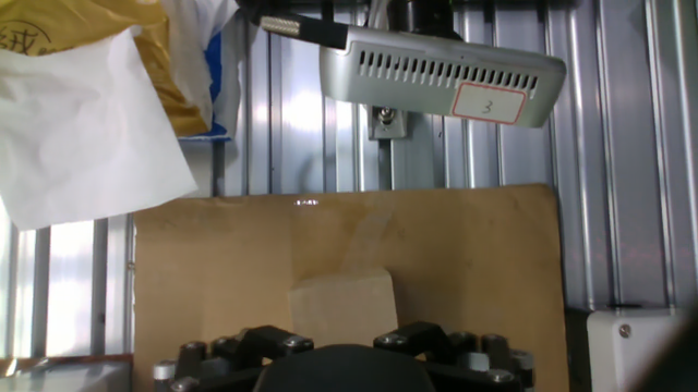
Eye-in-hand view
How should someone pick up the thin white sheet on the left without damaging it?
Gently, without creasing or tearing it.
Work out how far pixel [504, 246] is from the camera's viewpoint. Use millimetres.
Around 339 mm.
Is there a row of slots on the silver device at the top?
Yes, there is.
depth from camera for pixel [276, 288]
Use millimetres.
Around 333 mm.
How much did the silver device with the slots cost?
The photo doesn't show what the device cost, so I can't tell.
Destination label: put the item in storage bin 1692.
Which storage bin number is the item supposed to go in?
The item should go in storage bin 1692.
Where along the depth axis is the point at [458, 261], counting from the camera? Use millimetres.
Around 337 mm.
